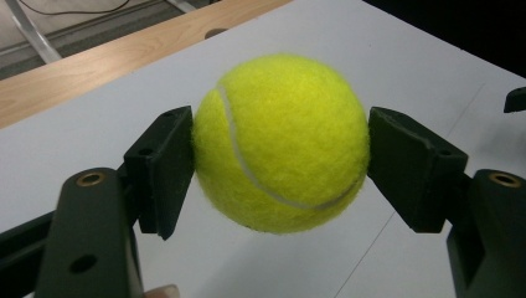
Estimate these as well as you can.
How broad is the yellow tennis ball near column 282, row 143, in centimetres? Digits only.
6.7

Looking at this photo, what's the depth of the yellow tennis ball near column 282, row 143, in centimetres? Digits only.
8.8

